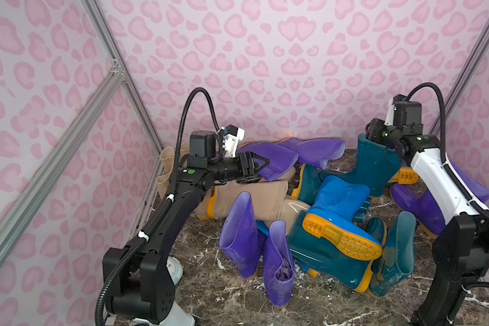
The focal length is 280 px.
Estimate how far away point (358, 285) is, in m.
0.805
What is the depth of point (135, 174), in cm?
108.7
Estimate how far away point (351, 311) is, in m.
0.814
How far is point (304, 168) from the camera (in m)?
1.058
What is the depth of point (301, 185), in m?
1.023
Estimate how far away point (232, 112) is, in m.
1.127
